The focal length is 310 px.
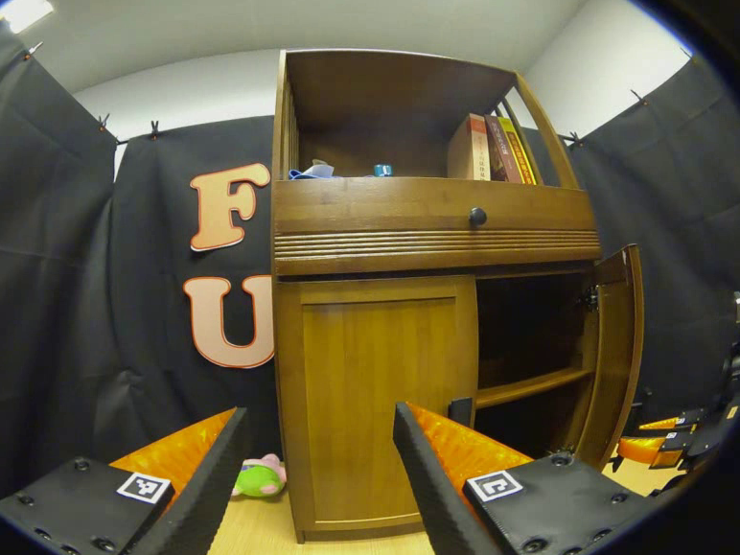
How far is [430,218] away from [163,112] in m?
1.78

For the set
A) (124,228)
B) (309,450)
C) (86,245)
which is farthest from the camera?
(124,228)

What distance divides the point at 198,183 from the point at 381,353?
0.94 m

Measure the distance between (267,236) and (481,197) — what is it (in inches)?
26.30

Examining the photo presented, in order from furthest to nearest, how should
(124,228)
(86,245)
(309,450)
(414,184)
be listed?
(124,228) > (86,245) > (414,184) > (309,450)

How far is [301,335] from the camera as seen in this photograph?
1.219 ft

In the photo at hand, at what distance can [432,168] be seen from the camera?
2.959ft

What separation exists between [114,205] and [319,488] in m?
1.17

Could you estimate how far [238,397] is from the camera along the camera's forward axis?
33.24 inches

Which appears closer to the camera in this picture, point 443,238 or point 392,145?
point 443,238

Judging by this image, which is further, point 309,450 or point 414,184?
point 414,184

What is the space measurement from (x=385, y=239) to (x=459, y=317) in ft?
0.52

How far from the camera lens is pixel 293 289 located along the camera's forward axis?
379 mm

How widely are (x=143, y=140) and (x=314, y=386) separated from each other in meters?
1.31

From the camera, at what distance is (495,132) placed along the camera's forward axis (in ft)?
2.12

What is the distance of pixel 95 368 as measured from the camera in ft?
1.92

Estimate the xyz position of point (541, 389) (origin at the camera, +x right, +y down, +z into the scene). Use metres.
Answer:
(0.317, 0.225, 0.457)

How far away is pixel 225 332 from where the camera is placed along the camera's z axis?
2.759 feet

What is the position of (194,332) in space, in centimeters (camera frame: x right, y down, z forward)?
(-54.3, 20.1, 83.0)

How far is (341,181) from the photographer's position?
1.363ft

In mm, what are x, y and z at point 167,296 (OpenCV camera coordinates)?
(-659, 77, 844)

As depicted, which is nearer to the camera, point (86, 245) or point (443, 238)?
point (443, 238)

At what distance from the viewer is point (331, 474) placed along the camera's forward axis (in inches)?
13.96
